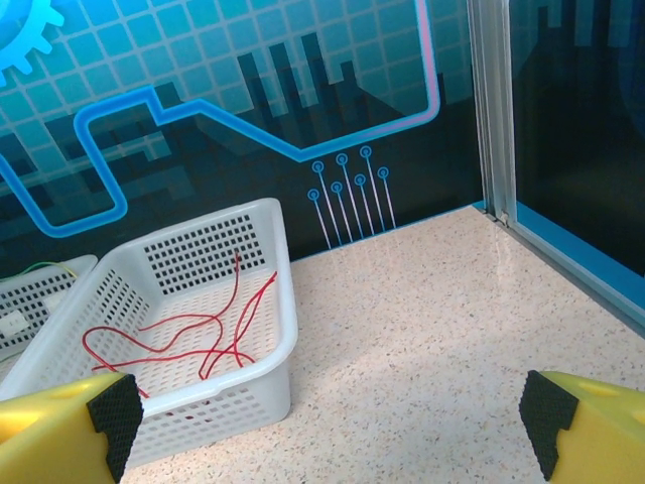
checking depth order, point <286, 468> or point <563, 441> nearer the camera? Point <563, 441>.
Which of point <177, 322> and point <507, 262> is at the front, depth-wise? Point <507, 262>.
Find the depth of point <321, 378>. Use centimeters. Roughly 39.8 centimetres.
